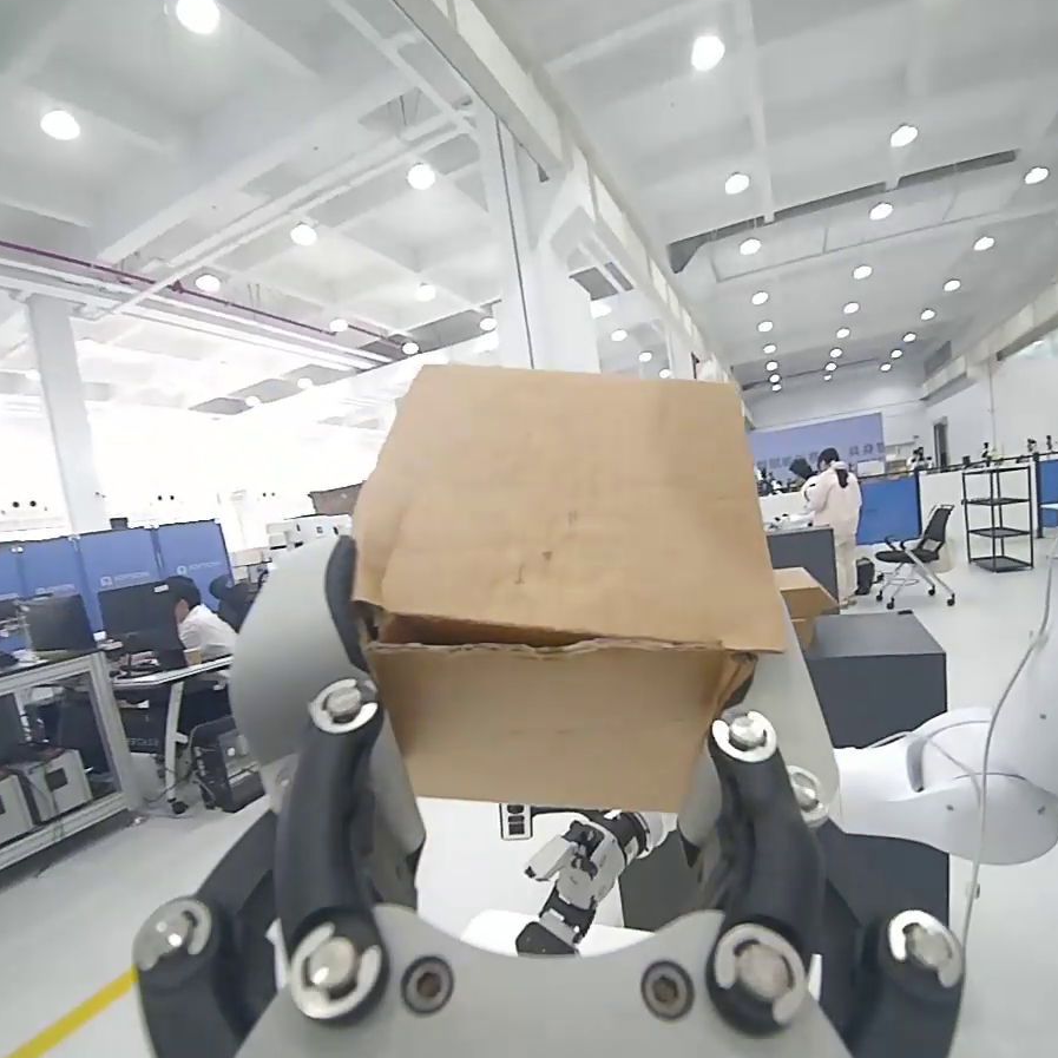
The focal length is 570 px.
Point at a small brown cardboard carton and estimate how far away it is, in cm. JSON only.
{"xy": [567, 592], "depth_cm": 9.9}
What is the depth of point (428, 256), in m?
5.655
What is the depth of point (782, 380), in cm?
734.9
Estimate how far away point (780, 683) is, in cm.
9.6
